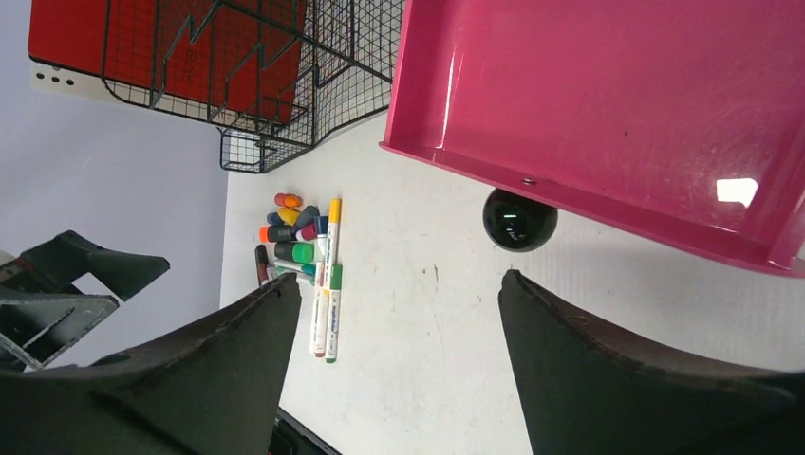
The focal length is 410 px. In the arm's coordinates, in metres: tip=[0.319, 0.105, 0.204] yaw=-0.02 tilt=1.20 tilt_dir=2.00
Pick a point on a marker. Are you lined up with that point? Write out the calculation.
Marker: pixel (333, 293)
Going straight down, the gripper lands at: (612, 280)
Gap right in the picture ≈ -0.330 m
Gap up in the picture ≈ -0.016 m
Picture right, in the arm's axes = (cos(yaw), sin(yaw)) = (cos(-0.02), sin(-0.02)) = (1.000, -0.020)
Picture up, in the arm's axes = (-sin(yaw), cos(yaw)) = (0.020, 1.000)
Move = gap right · picture right + gap up · picture up = -0.330 · (1.000, -0.020) + (-0.016) · (0.020, 1.000) = (-0.330, -0.009) m
Goal = tip + move = (0.319, 0.105) + (-0.330, -0.009) = (-0.011, 0.096) m
Distance to move = √((-0.330)² + (-0.009)²) = 0.330 m
Lined up (within 0.02 m)? 0.330 ≥ 0.02, so no
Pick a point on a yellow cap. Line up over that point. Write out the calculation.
Yellow cap: pixel (333, 215)
Going straight down, the gripper lands at: (612, 280)
Gap right in the picture ≈ -0.327 m
Gap up in the picture ≈ 0.081 m
Picture right, in the arm's axes = (cos(yaw), sin(yaw)) = (cos(-0.02), sin(-0.02)) = (1.000, -0.020)
Picture up, in the arm's axes = (-sin(yaw), cos(yaw)) = (0.020, 1.000)
Move = gap right · picture right + gap up · picture up = -0.327 · (1.000, -0.020) + 0.081 · (0.020, 1.000) = (-0.325, 0.088) m
Goal = tip + move = (0.319, 0.105) + (-0.325, 0.088) = (-0.006, 0.193) m
Distance to move = √((-0.325)² + 0.088²) = 0.337 m
Lined up already (within 0.02 m)? 0.337 ≥ 0.02, so no
